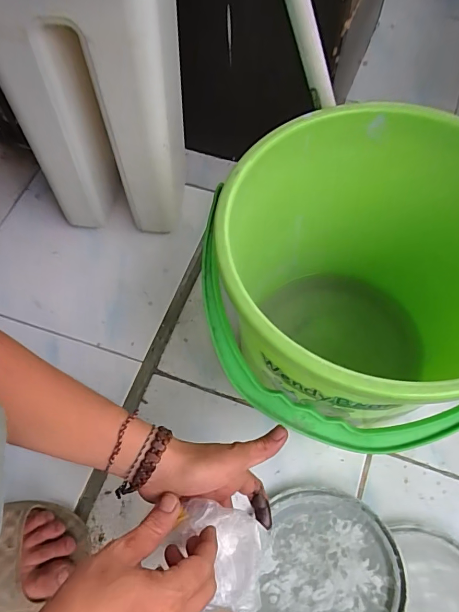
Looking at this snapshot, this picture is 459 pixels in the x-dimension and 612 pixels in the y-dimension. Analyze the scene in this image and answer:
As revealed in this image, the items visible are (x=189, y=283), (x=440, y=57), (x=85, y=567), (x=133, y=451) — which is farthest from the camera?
(x=440, y=57)

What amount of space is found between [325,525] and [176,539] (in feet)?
0.65

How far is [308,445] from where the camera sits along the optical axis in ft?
1.63

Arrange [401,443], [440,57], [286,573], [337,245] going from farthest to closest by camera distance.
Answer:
1. [440,57]
2. [337,245]
3. [286,573]
4. [401,443]

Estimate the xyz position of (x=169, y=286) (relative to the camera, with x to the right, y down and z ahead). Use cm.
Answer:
(-8.3, -2.1, 59.3)

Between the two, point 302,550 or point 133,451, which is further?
point 302,550

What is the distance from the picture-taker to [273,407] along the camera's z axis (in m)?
0.39

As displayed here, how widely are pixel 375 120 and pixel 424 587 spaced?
484 mm

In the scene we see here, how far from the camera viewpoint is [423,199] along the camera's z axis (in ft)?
1.52

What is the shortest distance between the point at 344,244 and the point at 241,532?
0.37 m

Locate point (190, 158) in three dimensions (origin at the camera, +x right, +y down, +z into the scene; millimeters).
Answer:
(-71, -256, 805)

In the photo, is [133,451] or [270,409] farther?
[270,409]

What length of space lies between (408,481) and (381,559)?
0.10 metres

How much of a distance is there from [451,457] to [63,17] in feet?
2.01

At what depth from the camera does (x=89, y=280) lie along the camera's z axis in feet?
1.98

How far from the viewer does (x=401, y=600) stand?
1.271 ft

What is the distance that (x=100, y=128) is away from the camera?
0.53 meters

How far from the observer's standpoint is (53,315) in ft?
1.88

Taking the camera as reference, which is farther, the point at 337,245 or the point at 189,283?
the point at 189,283

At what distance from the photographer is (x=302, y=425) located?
15.12 inches

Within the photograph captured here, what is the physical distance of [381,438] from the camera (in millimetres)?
368

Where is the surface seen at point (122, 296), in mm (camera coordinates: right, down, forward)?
(-149, -8, 585)

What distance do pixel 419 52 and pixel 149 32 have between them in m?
0.91
